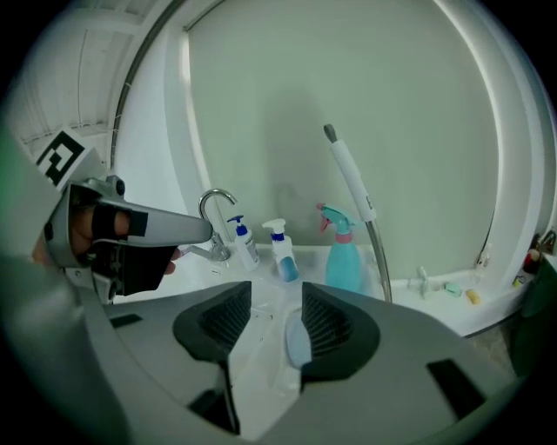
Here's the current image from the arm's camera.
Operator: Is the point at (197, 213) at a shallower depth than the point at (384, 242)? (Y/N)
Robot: N
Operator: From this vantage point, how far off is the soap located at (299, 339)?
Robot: 0.137 m from the camera.
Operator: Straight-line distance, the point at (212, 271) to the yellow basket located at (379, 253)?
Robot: The camera can't see the yellow basket from here.
